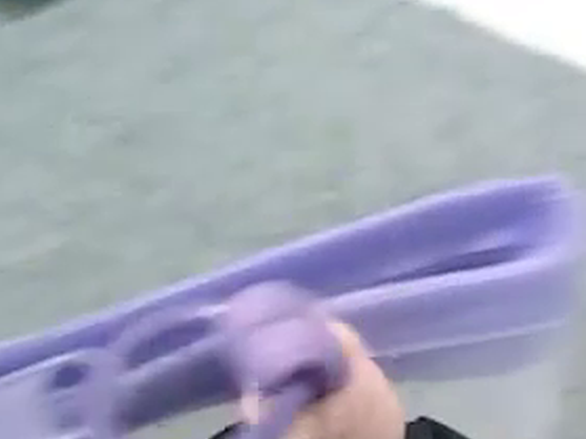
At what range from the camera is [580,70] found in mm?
490

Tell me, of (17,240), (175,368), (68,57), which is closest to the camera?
(175,368)

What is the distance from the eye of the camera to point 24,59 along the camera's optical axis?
514 mm

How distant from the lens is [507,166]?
0.439m

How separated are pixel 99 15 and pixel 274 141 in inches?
5.77

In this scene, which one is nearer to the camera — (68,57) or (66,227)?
(66,227)

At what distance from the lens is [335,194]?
0.431 meters

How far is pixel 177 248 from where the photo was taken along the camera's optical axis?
41.1 cm

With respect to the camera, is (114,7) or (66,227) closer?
(66,227)

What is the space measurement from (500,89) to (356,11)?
0.103m

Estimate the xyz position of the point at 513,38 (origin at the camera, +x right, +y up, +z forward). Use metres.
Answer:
(0.121, 0.099, 0.513)

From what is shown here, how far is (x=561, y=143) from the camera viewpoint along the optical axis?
0.450m

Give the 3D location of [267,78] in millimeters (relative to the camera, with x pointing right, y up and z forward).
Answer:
(-12, 72, 495)

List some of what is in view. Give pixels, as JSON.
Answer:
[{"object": "purple ring", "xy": [194, 385]}]

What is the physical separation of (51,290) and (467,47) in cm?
25.3

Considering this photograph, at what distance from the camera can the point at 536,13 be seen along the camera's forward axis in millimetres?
510

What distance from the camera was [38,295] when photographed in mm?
397

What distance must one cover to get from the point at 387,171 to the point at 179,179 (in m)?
0.095
